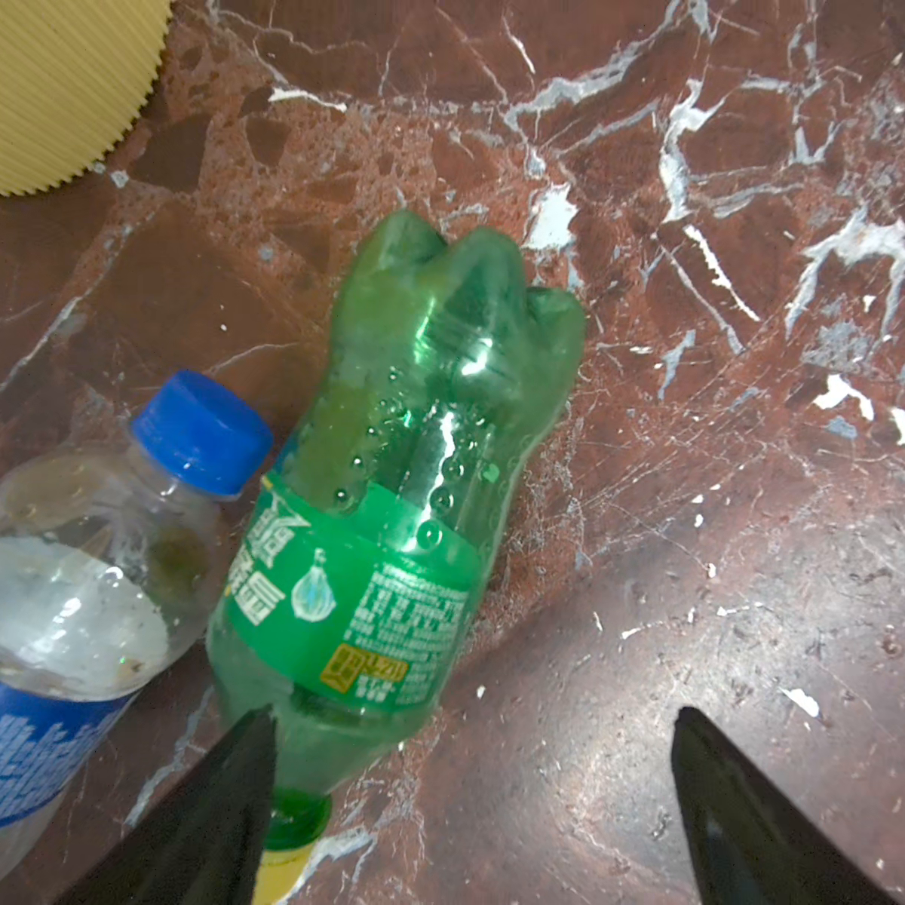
gripper tip distance to the green bottle at (362, 563) - 3.8 centimetres
